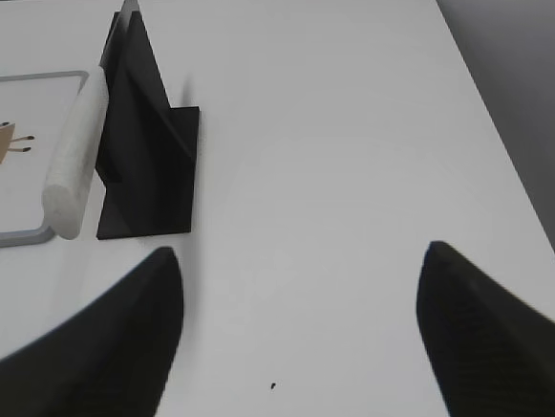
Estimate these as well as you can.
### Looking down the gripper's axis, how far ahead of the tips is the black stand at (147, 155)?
26.8 cm

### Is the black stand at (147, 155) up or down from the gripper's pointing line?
down

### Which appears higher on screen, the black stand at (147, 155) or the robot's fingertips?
the black stand at (147, 155)

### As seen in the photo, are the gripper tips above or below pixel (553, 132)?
below

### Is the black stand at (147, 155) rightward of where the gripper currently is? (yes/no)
no

